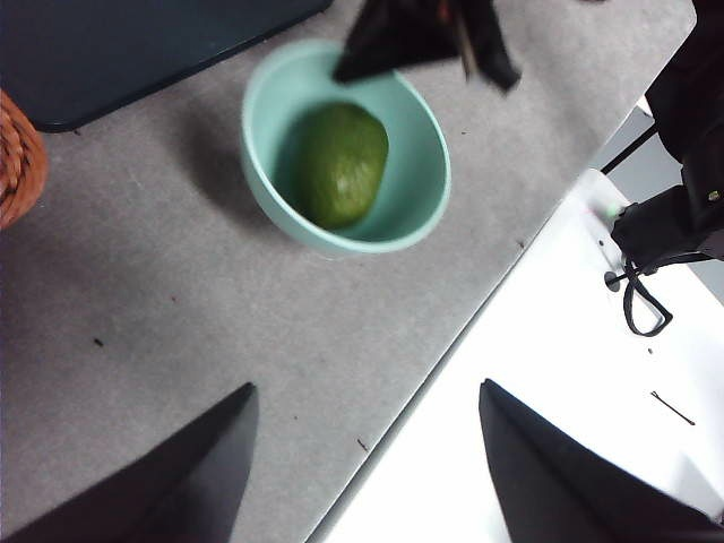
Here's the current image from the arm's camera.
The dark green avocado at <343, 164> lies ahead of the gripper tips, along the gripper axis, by 19cm.
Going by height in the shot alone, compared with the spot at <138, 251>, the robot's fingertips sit lower.
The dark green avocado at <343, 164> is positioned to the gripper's left.
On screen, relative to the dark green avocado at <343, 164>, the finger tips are lower.
